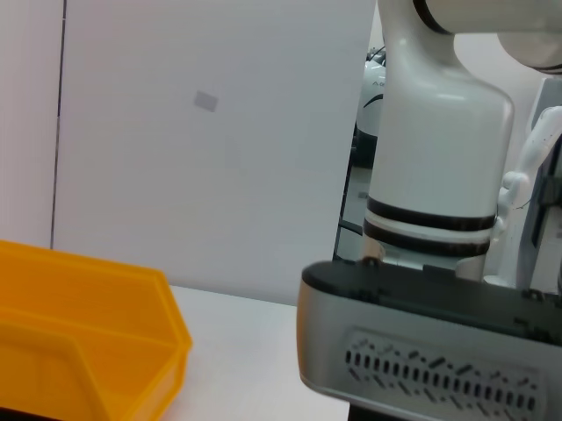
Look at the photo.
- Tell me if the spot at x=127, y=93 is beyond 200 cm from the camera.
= No
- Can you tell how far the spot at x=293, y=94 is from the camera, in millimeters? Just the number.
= 700
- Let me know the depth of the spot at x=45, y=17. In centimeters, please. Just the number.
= 65.6
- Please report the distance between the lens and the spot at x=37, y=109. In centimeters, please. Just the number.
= 67.3
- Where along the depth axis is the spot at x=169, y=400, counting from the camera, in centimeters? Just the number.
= 42.8
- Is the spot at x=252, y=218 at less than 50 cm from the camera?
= No
